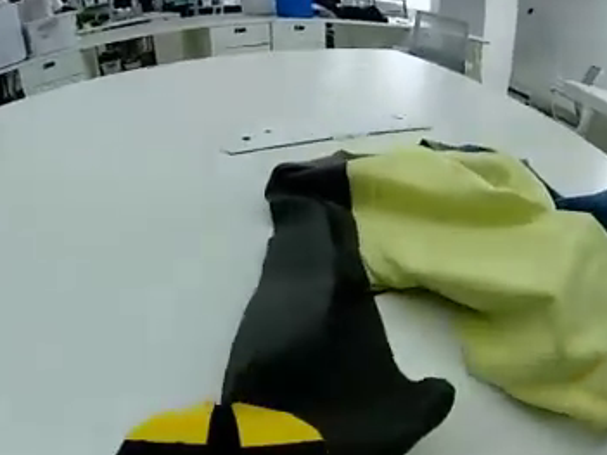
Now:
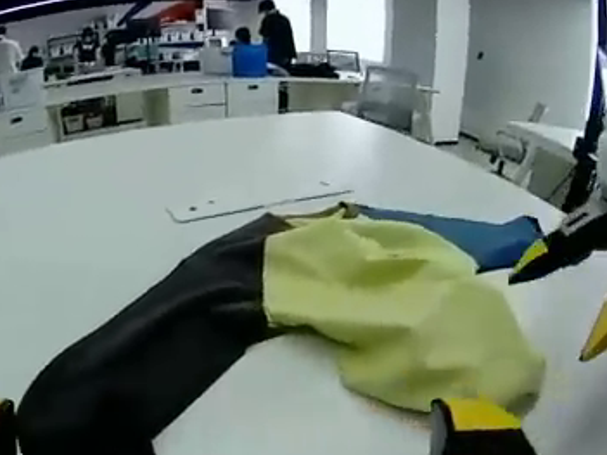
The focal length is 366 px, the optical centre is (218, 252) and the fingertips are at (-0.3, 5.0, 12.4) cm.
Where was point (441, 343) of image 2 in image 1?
[584, 319]
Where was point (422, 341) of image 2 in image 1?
[564, 315]
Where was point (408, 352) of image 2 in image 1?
[549, 329]
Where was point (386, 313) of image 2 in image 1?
[516, 273]
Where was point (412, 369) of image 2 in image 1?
[552, 354]
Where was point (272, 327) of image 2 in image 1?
[371, 288]
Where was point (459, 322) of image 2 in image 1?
[597, 290]
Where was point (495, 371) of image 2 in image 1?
out of view
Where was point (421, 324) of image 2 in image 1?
[561, 290]
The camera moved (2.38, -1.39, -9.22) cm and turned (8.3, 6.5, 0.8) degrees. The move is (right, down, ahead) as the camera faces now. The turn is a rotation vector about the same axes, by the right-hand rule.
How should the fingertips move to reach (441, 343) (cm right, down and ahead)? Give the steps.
Same point in image 1: (584, 319)
Lens distortion: too large to triangulate
Estimated depth ≈ 22.8 cm
Right of the camera ≈ 16.5 cm
Down from the camera ≈ 6.7 cm
From the fingertips = (right, down, depth) − fingertips = (16.5, 6.7, 22.8) − (-0.3, 5.0, 12.4) = (16.8, 1.7, 10.4) cm
Is that point where the fingertips would close? no
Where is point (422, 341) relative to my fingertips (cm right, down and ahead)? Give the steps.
Same point in image 1: (564, 315)
Lens distortion: too large to triangulate
Estimated depth ≈ 23.6 cm
Right of the camera ≈ 15.2 cm
Down from the camera ≈ 6.7 cm
From the fingertips = (right, down, depth) − fingertips = (15.2, 6.7, 23.6) − (-0.3, 5.0, 12.4) = (15.5, 1.7, 11.2) cm
Is that point where the fingertips would close? no
